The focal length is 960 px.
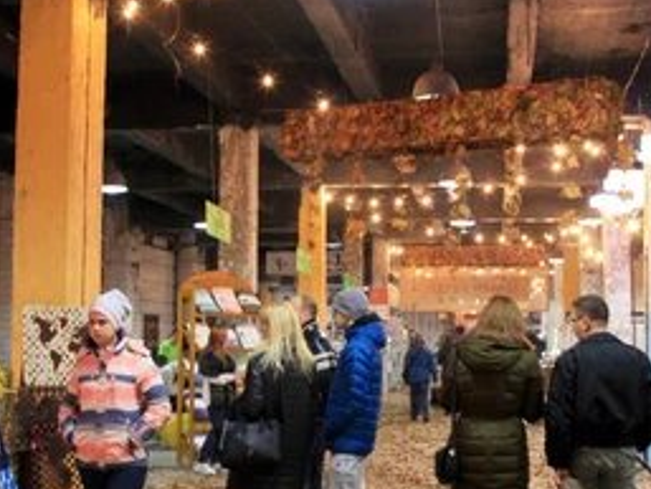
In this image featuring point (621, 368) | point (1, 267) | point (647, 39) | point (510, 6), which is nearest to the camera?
point (621, 368)

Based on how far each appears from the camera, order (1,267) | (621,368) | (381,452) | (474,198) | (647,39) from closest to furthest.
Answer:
(621,368) < (647,39) < (381,452) < (1,267) < (474,198)

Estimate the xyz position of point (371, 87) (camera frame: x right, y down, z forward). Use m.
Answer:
(0.58, -1.99, 12.41)

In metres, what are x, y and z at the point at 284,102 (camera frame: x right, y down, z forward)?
(-0.56, -1.95, 13.46)

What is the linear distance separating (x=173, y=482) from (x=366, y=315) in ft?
17.0

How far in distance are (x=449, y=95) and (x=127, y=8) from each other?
11.0ft

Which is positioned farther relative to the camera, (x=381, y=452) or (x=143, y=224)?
(x=143, y=224)

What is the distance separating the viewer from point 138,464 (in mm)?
5192

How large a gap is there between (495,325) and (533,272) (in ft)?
93.5

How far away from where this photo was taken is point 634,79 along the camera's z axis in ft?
41.8

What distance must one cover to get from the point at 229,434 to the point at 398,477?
5.92 metres

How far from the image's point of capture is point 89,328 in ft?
17.6

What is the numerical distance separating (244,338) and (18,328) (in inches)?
215

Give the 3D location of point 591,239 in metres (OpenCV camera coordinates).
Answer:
(6.74, -0.11, 24.50)

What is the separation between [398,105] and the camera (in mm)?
10170

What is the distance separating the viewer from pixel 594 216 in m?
20.8

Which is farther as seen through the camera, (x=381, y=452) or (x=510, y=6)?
(x=381, y=452)

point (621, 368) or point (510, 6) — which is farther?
point (510, 6)

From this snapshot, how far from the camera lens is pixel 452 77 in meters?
11.9

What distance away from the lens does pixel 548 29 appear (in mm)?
11295

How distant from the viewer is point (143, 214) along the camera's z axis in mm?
23370

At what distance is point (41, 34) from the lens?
26.1 feet

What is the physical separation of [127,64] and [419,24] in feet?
12.8
